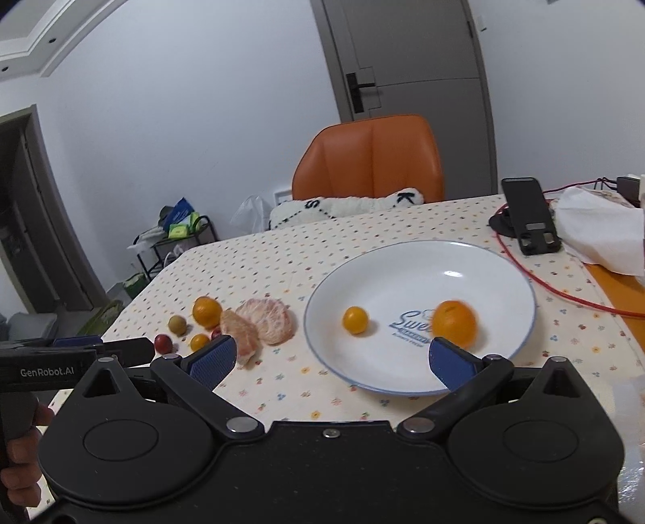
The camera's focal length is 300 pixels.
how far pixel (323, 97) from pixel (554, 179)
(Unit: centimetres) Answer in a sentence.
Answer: It's about 126.8 cm.
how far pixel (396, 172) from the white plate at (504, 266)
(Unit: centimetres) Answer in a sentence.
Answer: It's about 59.0 cm.
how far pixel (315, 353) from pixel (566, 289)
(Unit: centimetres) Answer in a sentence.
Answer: It's about 26.7 cm.
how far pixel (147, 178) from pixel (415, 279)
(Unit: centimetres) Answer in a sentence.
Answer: It's about 220.2 cm.
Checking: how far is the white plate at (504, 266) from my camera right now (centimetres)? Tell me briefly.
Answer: Close to 26.2 cm.
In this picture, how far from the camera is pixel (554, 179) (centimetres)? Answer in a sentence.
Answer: The camera is 95.4 cm from pixel (554, 179).
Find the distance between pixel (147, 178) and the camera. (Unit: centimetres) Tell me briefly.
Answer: Around 184.5 cm.
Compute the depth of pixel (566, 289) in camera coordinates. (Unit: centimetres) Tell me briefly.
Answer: Maybe 24.9 cm.
